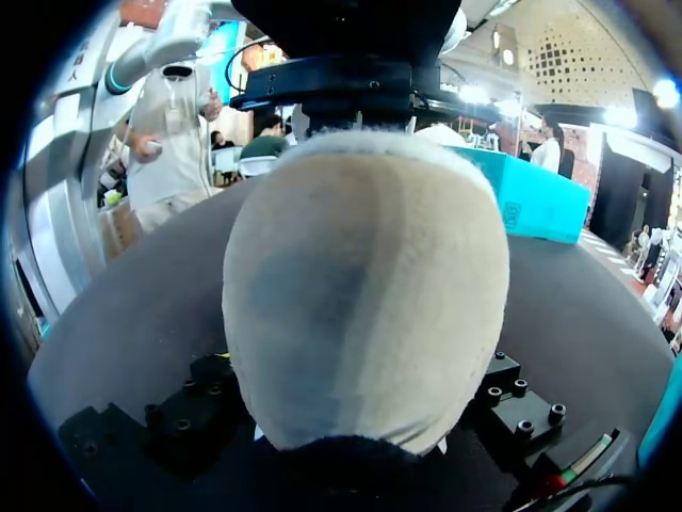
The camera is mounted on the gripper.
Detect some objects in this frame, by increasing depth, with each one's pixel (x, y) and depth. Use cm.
- white chair: [248, 168], 150.2 cm
- white chair: [225, 160], 219.0 cm

